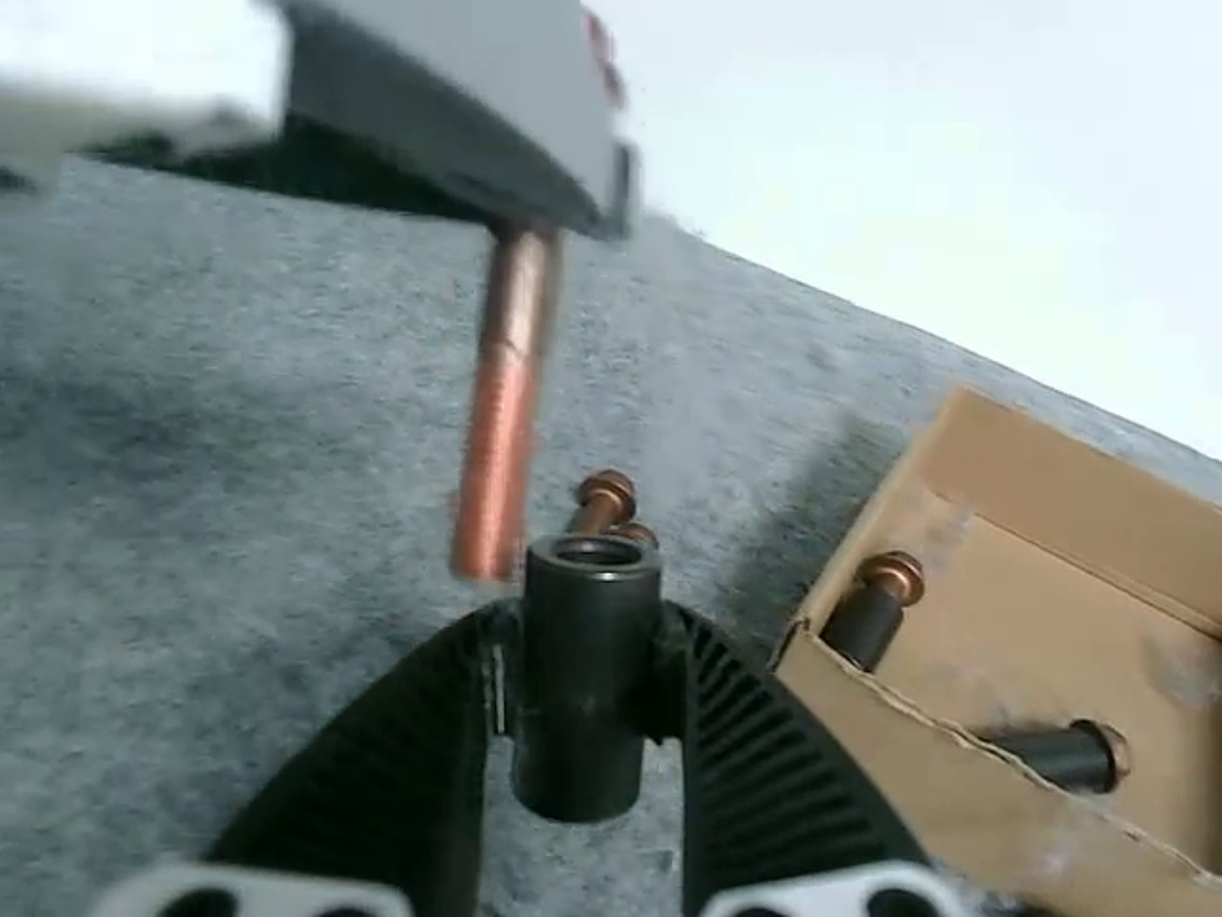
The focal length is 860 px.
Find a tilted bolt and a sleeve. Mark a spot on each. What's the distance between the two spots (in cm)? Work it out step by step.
Tilted bolt: pixel (506, 402), depth: about 10.9 cm
Sleeve: pixel (583, 673), depth: about 11.2 cm
Offset in the image plane: about 3.6 cm
Depth offset = 11.2 - 10.9 = 0.3 cm
Distance = sqrt(offset in the image plane^2 + depth offset^2) = sqrt(3.6^2 + 0.3^2) = 3.6 cm
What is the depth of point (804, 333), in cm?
44.7
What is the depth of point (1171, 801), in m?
0.260
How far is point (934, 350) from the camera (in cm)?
46.6
